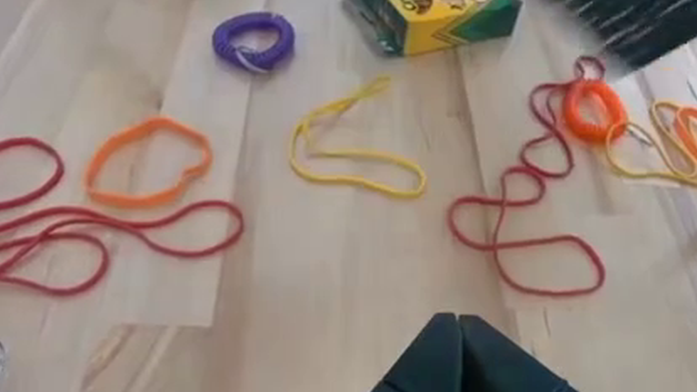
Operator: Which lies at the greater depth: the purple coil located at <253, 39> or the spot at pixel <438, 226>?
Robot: the purple coil located at <253, 39>
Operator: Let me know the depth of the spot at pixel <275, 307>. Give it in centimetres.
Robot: 25.4 cm
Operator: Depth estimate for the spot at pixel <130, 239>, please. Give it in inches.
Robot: 10.7 in
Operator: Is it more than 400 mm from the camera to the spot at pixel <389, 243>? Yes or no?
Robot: no
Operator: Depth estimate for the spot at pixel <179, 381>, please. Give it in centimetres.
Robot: 23.0 cm
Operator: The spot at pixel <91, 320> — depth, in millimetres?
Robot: 244 mm
